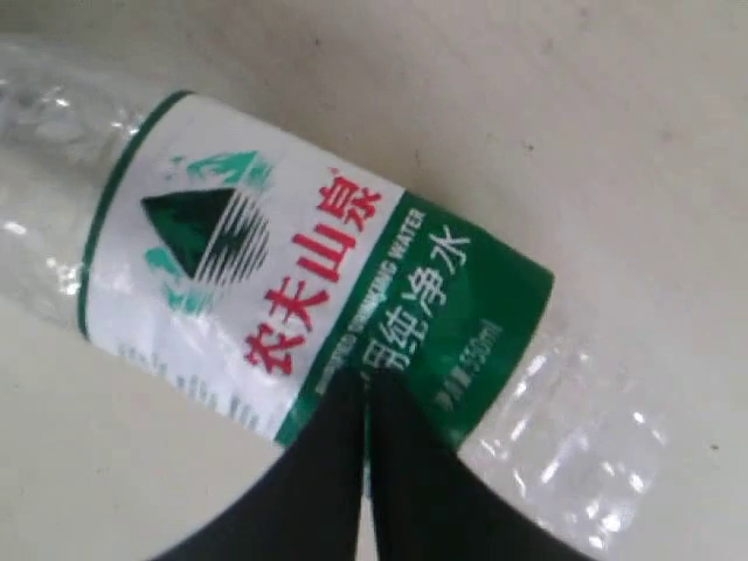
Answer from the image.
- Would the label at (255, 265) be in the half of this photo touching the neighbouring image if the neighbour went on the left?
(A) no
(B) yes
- B
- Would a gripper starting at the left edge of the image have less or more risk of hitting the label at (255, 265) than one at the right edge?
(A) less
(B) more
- B
